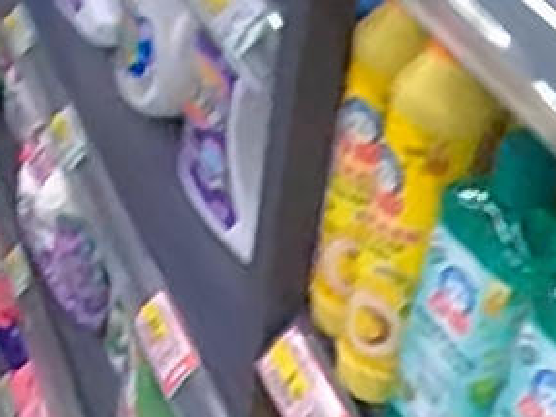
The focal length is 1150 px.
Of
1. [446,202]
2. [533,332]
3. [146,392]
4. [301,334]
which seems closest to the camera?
[533,332]

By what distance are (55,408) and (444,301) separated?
121.0 cm

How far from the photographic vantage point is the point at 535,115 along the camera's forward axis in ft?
1.476

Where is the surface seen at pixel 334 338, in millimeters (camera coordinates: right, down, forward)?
(33, 76, 676)

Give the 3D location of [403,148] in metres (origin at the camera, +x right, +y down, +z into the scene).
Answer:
(0.062, -0.030, 0.569)

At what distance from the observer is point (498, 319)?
54.0cm

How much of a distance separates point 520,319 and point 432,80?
11.9 centimetres

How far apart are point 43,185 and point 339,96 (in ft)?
2.890

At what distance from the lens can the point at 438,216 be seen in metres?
0.573

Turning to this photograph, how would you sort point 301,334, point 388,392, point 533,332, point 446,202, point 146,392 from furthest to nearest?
point 146,392 > point 301,334 > point 388,392 > point 446,202 > point 533,332

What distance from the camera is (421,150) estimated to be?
0.567 meters

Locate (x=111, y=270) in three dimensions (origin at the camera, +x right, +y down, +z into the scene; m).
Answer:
(-0.199, 0.074, 1.381)

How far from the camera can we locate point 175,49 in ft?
3.668

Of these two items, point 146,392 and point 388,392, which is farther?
point 146,392

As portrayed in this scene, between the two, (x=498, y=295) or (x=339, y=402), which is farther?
(x=339, y=402)

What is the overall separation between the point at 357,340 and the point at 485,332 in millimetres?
118

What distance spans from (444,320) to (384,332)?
0.070m

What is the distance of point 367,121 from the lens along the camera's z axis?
614 millimetres

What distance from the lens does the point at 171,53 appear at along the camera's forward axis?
3.707 ft

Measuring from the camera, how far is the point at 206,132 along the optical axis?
1.023 metres

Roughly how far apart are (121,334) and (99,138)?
0.786 feet

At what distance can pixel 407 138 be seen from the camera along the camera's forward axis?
567mm

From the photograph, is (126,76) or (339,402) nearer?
(339,402)
